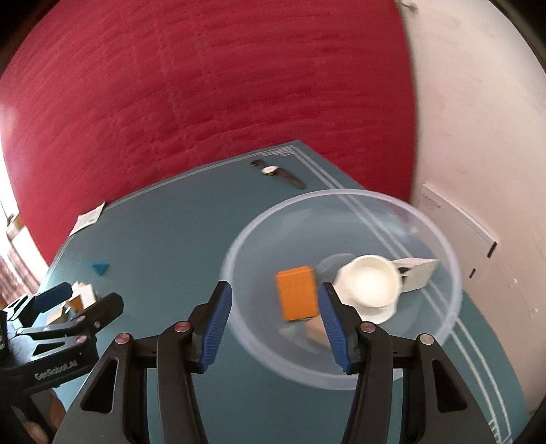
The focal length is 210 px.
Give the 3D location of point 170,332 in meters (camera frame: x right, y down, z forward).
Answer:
(-0.039, 0.038, 0.064)

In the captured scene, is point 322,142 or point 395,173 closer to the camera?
point 322,142

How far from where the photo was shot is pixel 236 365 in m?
0.142

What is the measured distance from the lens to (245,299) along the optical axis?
0.550ft

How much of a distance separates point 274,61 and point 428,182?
0.727 metres

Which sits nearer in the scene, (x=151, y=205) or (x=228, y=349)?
(x=228, y=349)

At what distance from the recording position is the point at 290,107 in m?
0.495

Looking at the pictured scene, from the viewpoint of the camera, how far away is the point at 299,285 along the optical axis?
0.539 feet

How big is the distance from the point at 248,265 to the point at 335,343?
13.5 cm

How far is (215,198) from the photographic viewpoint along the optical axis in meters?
0.364

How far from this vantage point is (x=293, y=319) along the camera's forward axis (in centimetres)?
16.6

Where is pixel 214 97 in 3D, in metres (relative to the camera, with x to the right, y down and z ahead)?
(-0.155, -0.336, 0.439)

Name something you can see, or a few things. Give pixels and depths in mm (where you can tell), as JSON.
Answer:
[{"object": "white box", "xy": [418, 273], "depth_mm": 146}, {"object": "clear plastic bowl", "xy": [440, 246]}, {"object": "orange block", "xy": [296, 294], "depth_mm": 164}, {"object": "saucer", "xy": [370, 283], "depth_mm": 150}]

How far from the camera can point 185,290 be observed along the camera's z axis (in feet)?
0.693

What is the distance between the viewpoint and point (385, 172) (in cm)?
67.7

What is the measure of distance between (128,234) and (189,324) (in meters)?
0.367

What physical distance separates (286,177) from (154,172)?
1.271ft

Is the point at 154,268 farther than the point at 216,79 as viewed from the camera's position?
No
